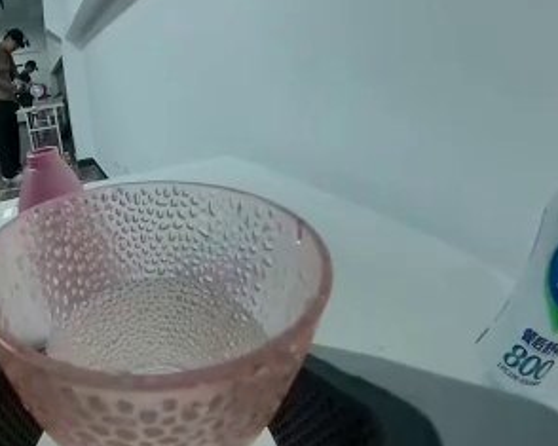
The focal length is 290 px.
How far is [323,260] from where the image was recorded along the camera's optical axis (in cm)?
7.3

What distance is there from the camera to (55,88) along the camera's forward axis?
3.074m

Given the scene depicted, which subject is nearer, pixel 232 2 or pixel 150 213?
pixel 150 213

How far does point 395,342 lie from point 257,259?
0.212 m

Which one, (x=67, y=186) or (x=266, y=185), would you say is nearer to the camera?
(x=67, y=186)

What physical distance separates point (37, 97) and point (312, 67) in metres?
3.635

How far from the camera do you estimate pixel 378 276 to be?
1.087 ft

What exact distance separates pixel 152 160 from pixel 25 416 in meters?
1.381

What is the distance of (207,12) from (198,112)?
1.010ft

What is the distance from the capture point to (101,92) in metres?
1.825

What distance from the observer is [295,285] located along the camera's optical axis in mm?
84

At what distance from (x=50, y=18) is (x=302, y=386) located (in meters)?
3.554

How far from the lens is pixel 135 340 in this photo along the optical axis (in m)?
0.096

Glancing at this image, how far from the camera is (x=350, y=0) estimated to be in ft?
1.404

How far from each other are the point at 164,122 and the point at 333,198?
0.868 metres

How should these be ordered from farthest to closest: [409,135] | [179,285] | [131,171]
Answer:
1. [131,171]
2. [409,135]
3. [179,285]

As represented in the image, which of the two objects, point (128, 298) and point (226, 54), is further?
point (226, 54)

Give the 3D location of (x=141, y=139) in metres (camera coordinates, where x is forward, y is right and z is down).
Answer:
(1.345, -0.694, -0.445)

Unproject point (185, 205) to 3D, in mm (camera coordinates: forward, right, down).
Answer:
(91, -30, -6)

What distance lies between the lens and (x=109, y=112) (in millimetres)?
1766

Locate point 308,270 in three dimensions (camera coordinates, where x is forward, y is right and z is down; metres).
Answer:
(0.079, 0.008, 0.012)

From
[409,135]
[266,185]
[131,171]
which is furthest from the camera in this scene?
[131,171]

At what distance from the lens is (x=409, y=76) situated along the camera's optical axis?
414 millimetres
